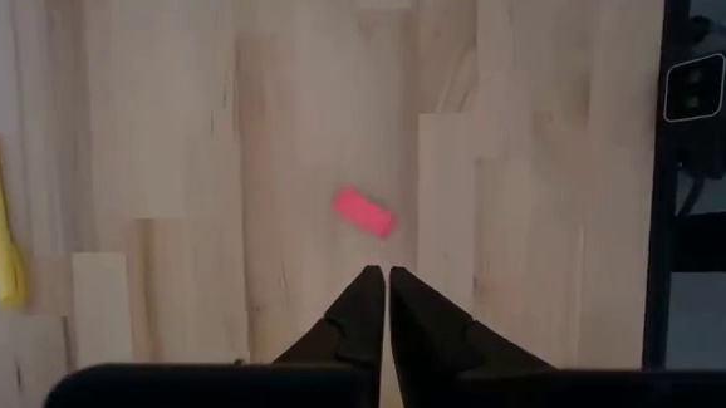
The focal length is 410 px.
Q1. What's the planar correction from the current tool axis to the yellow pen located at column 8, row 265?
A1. 27.4 centimeters left; 8.2 centimeters down

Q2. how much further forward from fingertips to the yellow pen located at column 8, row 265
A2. 17.9 centimeters

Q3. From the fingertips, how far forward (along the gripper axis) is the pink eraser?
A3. 20.8 centimeters

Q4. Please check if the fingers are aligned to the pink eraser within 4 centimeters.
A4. no

